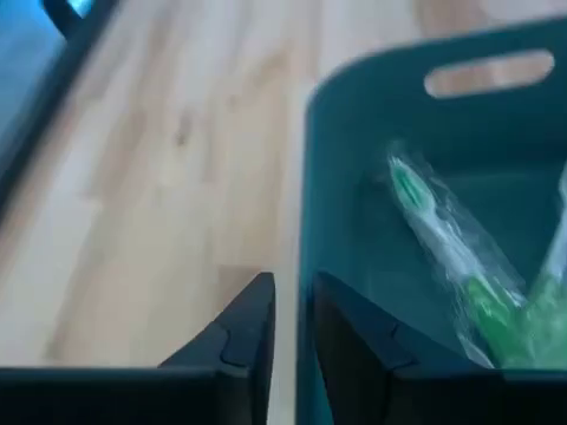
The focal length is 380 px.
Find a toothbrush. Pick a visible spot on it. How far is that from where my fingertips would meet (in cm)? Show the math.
Where the fingertips would meet: pixel (299, 283), depth ≈ 11.0 cm
Toothbrush: pixel (490, 302), depth ≈ 14.8 cm
Forward = object depth - fingertip depth = 14.8 - 11.0 = 3.8 cm
Right of the fingertips ≈ 7.8 cm
Down from the fingertips ≈ 1.5 cm
Total distance = √(forward² + right² + down²) = √(3.8² + 7.8² + 1.5²) = 8.8 cm
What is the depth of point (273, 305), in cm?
8.9
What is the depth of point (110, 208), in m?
0.27
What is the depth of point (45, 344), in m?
0.22
